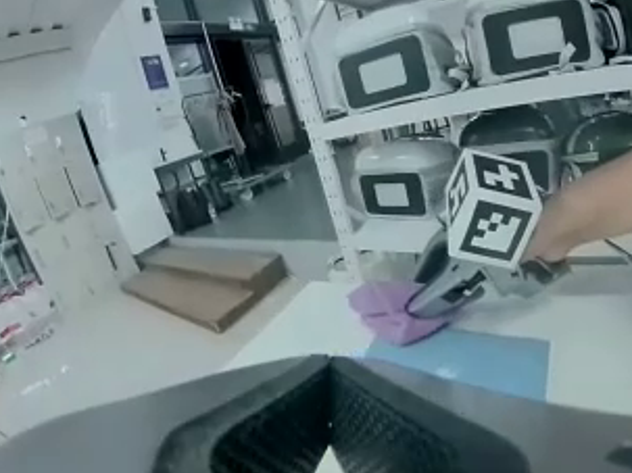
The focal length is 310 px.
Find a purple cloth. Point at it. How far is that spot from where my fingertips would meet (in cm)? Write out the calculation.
Where the fingertips would meet: at (349, 353), depth ≈ 11.0 cm
Purple cloth: at (380, 301), depth ≈ 37.1 cm
Ahead = object depth - fingertip depth = 37.1 - 11.0 = 26.1 cm
Right of the fingertips ≈ 5.7 cm
Down from the fingertips ≈ 5.9 cm
Distance = √(ahead² + right² + down²) = √(26.1² + 5.7² + 5.9²) = 27.4 cm
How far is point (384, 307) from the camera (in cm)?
36.6
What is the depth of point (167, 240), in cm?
337.3
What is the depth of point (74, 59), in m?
2.778
